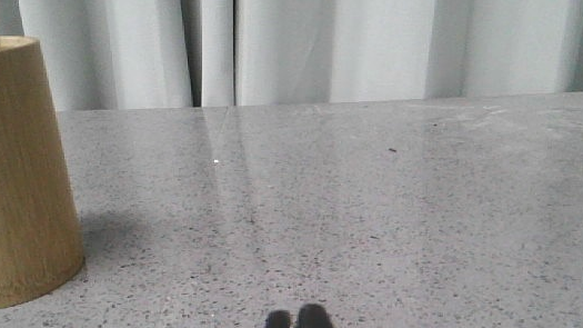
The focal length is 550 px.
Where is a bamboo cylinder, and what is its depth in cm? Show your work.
Location: (11, 239)
Opposite edges: (12, 37), (12, 305)
Apparent span = 305 - 37 = 268 px
Actual span ≈ 14.5 cm
Depth = focal length · actual span / apparent span = 550 · 14.5 / 268 = 29.8 cm
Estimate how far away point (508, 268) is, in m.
0.311
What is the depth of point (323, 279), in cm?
30.5
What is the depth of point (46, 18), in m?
0.633
